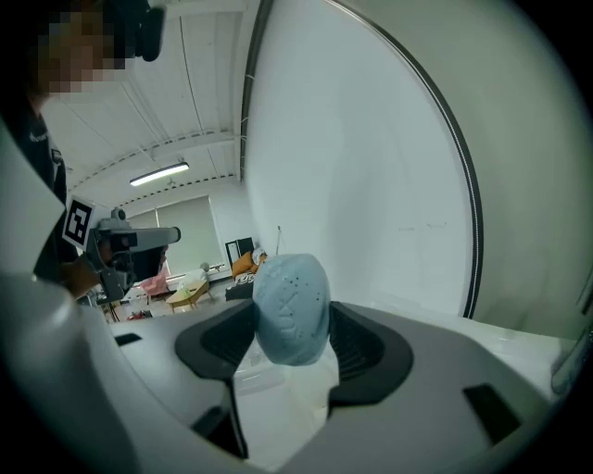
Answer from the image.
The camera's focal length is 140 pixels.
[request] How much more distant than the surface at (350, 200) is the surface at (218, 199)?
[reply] Around 305 centimetres.
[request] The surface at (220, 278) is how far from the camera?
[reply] Around 345 centimetres.
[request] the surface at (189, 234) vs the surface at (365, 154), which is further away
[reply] The surface at (189, 234).
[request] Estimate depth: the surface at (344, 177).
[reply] Around 41 centimetres.
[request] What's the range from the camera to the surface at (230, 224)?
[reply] Around 356 centimetres.
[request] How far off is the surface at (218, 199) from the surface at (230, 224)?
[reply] Around 78 centimetres.
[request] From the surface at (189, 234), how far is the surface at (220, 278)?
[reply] Around 148 centimetres.
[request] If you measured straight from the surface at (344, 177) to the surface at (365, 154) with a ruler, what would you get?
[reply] Around 11 centimetres.
